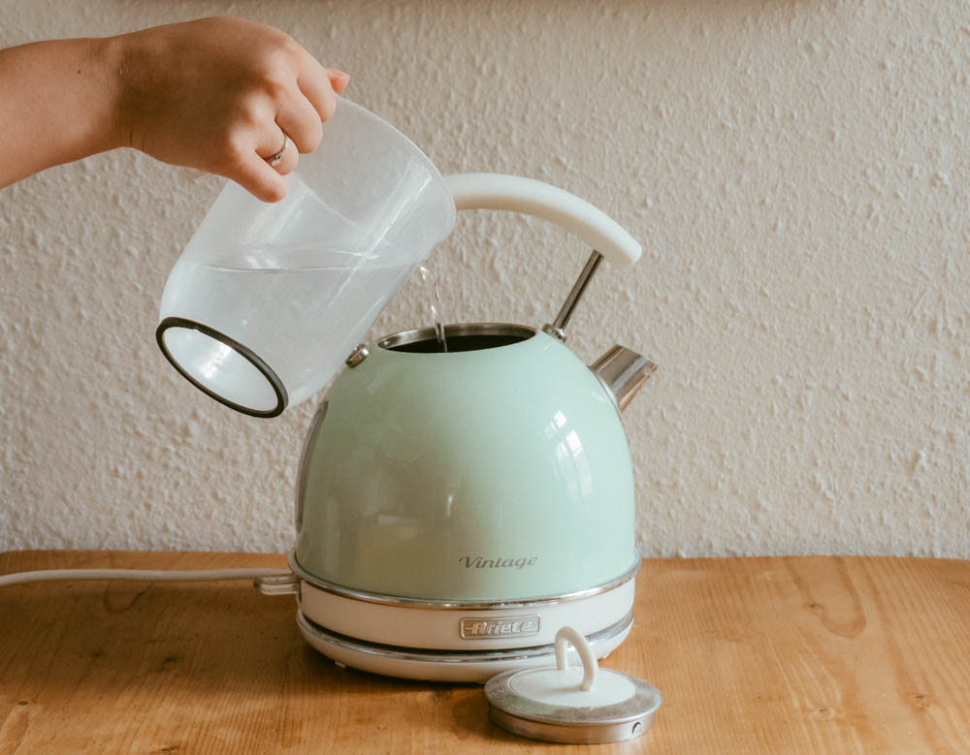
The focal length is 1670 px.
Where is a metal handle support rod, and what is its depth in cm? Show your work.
Location: (573, 297)
Endpoints: (553, 334), (598, 252)
Span in pixels = √((598 - 553)² + (334 - 252)²) = 94 px
Actual span ≈ 5.5 cm
Distance from the camera = focal length · actual span / span in pixels = 1670 · 5.5 / 94 = 97.7 cm
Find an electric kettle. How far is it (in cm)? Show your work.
Location: (413, 420)
Endpoints: (287, 177), (549, 657)
Span in pixels = √((549 - 287)² + (657 - 177)²) = 547 px
Actual span ≈ 28.6 cm
Distance from the camera = focal length · actual span / span in pixels = 1670 · 28.6 / 547 = 87.3 cm
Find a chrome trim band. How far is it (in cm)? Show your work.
Location: (459, 603)
Endpoints: (290, 568), (633, 577)
Span in pixels = √((633 - 290)² + (577 - 568)²) = 343 px
Actual span ≈ 18.1 cm
Distance from the camera = focal length · actual span / span in pixels = 1670 · 18.1 / 343 = 88.1 cm
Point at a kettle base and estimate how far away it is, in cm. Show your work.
Location: (445, 660)
Endpoints: (320, 651), (626, 637)
Span in pixels = √((626 - 320)² + (651 - 637)²) = 306 px
Actual span ≈ 16.2 cm
Distance from the camera = focal length · actual span / span in pixels = 1670 · 16.2 / 306 = 88.4 cm
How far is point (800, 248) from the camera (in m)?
1.081
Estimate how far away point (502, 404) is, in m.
0.880
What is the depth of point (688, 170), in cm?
107.3
